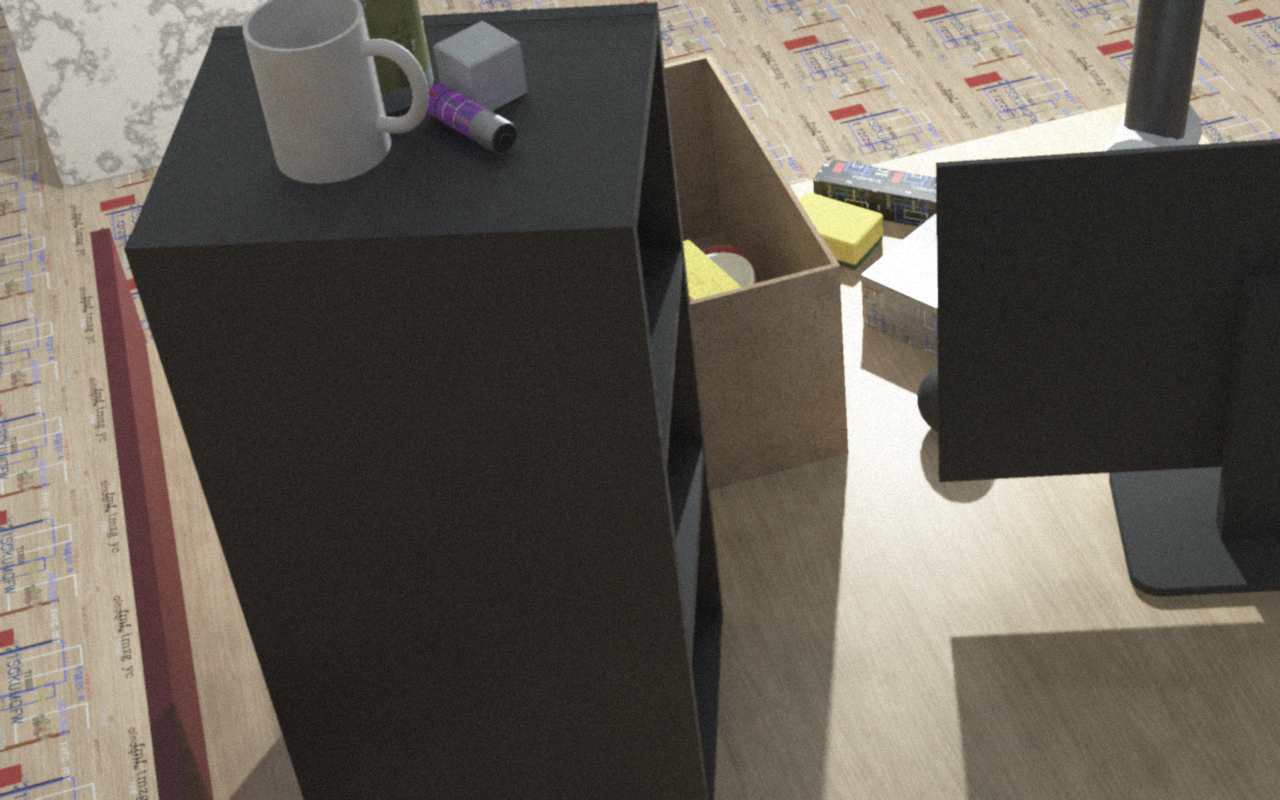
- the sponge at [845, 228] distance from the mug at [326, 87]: 0.99 m.
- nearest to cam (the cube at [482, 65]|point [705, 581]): The cube at [482, 65].
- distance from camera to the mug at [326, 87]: 1.25 m.
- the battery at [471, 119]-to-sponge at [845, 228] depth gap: 0.86 m.
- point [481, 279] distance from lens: 1.26 m.
